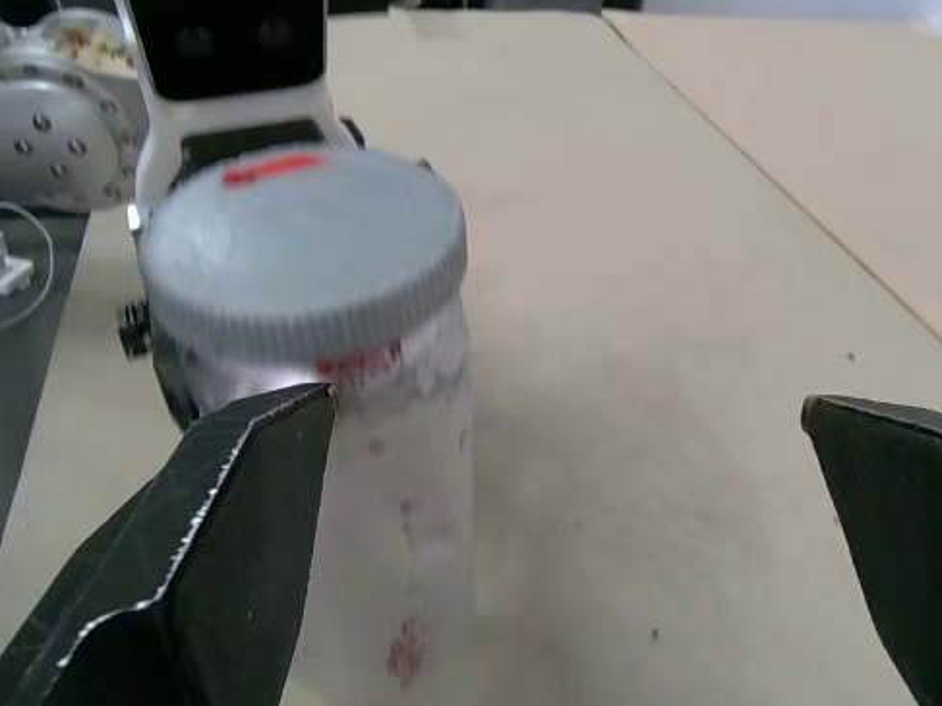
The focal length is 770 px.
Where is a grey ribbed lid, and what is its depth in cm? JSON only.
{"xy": [294, 254], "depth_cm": 11.1}
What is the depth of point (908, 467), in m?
0.080
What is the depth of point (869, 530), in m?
0.088
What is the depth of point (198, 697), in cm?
6.1
